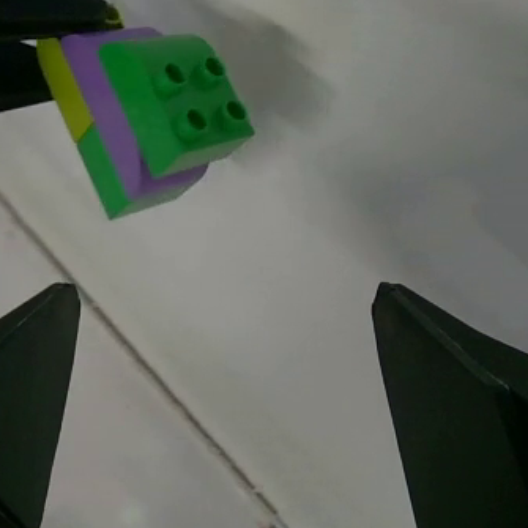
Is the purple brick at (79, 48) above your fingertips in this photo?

Yes.

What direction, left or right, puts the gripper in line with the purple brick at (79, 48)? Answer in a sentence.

To grasp the purple brick at (79, 48), the jaws have to slide left.

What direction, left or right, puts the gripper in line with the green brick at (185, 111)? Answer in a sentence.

To grasp the green brick at (185, 111), the jaws have to slide left.

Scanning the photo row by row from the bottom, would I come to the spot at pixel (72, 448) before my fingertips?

Yes.

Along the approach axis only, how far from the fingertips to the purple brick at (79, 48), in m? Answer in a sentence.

The forward offset of the purple brick at (79, 48) from the gripper's fingertips along the gripper's axis is 0.100 meters.

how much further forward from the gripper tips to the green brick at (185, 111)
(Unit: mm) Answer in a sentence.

Counting only the direction the gripper points, the green brick at (185, 111) is ahead of the jaw tips by 65 millimeters.

